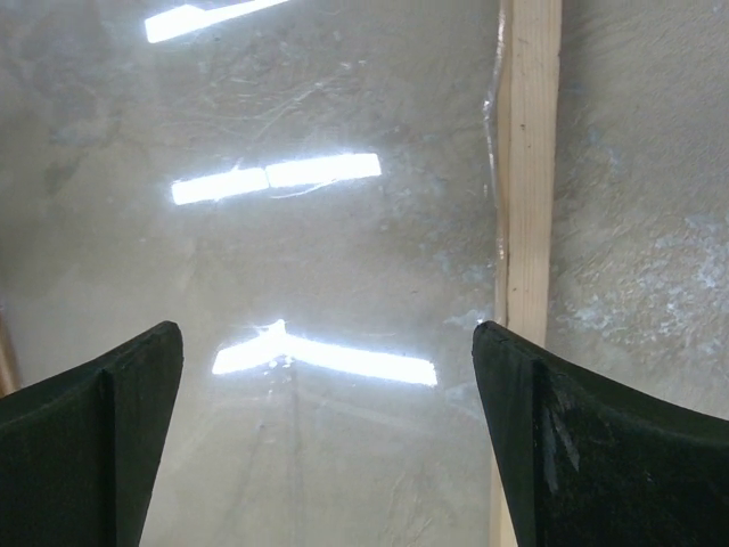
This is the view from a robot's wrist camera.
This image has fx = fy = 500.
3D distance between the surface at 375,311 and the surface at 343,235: 38 mm
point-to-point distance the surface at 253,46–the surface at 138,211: 102 mm
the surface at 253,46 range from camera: 207 mm
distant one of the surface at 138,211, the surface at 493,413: the surface at 138,211
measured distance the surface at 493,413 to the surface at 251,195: 147 mm
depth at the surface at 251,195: 227 mm
